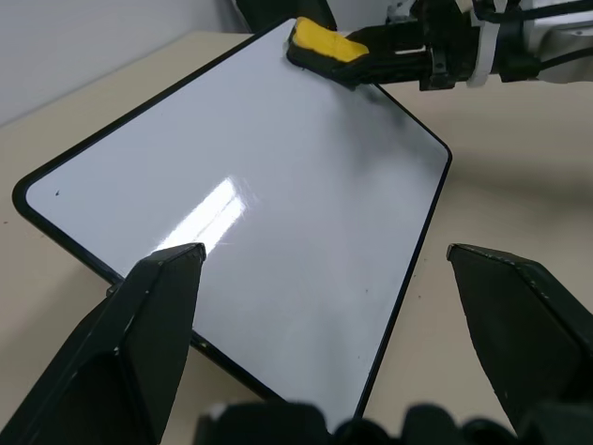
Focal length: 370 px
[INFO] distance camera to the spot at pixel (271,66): 28.7 cm
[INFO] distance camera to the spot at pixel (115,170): 19.2 cm
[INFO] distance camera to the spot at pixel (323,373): 19.5 cm
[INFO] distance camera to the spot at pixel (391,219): 27.4 cm
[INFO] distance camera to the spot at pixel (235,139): 23.8 cm
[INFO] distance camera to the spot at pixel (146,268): 7.6 cm
